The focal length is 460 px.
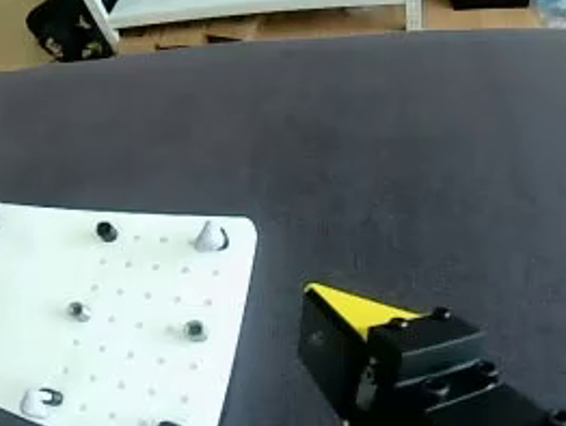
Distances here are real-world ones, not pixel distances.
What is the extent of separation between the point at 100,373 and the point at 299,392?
0.12 meters

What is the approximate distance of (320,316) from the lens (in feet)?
0.34

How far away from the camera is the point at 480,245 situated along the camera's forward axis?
0.881ft

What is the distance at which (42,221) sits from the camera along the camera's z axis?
31.8cm

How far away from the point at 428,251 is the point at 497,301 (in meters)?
0.06

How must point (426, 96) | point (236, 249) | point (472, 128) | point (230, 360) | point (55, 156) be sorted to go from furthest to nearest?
point (55, 156) > point (426, 96) > point (472, 128) > point (236, 249) > point (230, 360)

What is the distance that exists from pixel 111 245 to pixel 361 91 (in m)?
0.22

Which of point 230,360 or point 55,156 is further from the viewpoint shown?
point 55,156

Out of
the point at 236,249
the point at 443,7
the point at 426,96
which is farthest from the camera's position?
the point at 443,7

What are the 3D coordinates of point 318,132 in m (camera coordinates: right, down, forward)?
(0.027, -0.057, 0.331)

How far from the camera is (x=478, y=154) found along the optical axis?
300 mm

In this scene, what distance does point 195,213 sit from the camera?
0.31 m

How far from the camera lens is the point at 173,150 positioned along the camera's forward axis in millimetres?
343

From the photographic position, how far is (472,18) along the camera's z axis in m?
1.40

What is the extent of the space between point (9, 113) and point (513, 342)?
1.579 ft

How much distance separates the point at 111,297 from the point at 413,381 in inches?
9.61

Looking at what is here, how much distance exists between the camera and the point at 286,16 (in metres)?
1.54

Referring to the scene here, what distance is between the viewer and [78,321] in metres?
0.27

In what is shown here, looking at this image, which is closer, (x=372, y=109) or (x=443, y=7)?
(x=372, y=109)

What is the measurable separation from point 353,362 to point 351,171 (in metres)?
0.23

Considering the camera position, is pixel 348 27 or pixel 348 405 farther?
pixel 348 27

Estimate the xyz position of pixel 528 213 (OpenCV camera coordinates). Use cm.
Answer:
(16.5, 0.7, 27.3)

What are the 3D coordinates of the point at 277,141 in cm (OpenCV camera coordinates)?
(-0.4, -5.1, 33.2)
